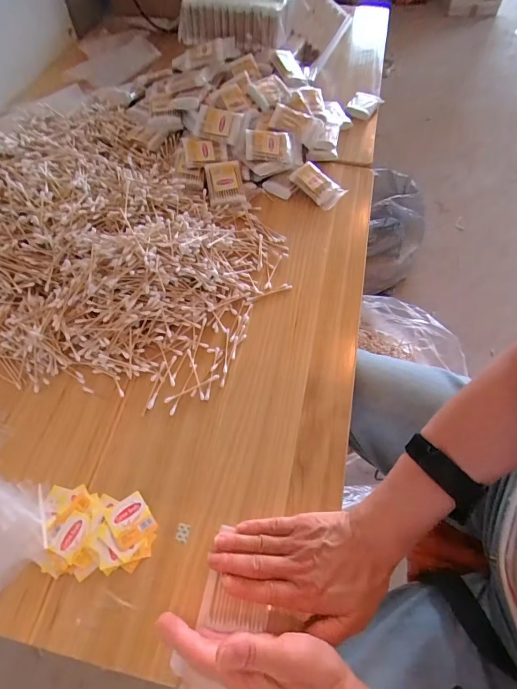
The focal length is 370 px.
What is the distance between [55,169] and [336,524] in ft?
2.023

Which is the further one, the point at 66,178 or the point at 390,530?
the point at 66,178

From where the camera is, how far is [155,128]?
0.688 m

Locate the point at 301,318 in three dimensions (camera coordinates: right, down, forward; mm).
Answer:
(64, -39, 545)

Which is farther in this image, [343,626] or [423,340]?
[423,340]

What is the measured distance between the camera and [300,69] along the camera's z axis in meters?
0.730

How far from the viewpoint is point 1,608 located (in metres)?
0.343

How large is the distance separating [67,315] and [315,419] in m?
0.343

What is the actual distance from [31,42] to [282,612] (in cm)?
143.5

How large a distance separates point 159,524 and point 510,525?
1.133 ft

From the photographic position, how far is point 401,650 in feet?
1.162

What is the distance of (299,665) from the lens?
0.876ft

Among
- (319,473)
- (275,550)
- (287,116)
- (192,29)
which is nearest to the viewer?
(275,550)

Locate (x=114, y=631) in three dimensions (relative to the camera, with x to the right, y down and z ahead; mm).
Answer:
(-135, 269, 345)

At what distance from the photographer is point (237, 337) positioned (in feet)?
1.658

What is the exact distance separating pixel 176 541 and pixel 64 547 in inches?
4.32

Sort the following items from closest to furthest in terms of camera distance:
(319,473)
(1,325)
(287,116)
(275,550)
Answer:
1. (275,550)
2. (319,473)
3. (1,325)
4. (287,116)

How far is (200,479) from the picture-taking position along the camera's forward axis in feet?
1.390

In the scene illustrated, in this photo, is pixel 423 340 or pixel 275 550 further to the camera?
pixel 423 340

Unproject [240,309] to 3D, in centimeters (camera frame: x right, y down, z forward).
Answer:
(-2.6, -5.2, 54.0)

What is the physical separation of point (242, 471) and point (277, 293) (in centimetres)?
26.5

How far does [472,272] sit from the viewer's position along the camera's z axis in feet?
4.104

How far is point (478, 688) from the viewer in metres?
0.314
